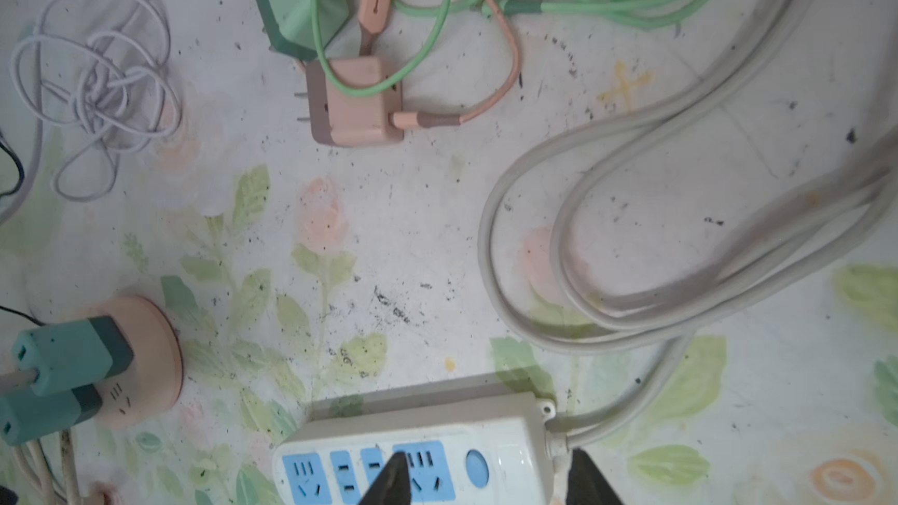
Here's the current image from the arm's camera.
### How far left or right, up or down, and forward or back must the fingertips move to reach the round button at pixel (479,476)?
0.6 centimeters left; 9.3 centimeters down; 6.1 centimeters forward

